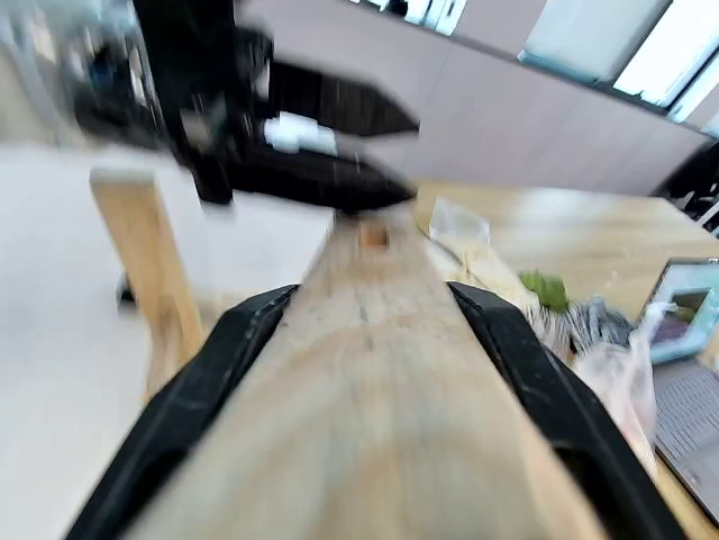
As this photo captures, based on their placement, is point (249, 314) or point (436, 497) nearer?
point (436, 497)

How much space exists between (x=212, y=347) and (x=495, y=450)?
54 millimetres

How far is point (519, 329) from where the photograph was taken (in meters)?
0.07

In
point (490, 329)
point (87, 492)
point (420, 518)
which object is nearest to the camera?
point (420, 518)

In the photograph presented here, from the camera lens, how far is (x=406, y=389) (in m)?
0.06

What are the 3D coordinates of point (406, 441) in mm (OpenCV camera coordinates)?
(6, 25, 54)

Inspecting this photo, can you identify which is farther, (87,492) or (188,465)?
(87,492)

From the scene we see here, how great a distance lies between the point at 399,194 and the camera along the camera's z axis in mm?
140

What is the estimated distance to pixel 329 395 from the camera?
6.0cm

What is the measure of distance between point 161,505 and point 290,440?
2.0 cm

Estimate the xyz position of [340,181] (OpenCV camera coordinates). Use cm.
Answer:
(-1.1, -4.0, 13.7)

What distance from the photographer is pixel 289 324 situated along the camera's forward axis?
74mm

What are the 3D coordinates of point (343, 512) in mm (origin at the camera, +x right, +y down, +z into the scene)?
(-3, 32, 47)

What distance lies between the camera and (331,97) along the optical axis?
0.567 ft

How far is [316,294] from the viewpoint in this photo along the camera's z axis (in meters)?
0.09

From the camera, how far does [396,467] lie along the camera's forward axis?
5.1 centimetres

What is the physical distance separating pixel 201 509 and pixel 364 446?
0.079 feet

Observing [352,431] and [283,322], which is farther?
[283,322]

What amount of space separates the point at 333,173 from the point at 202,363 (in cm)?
9.5

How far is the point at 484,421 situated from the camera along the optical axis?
5.6cm

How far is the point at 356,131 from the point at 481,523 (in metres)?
0.17

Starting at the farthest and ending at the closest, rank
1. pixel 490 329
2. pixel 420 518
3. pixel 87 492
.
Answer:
pixel 87 492 → pixel 490 329 → pixel 420 518
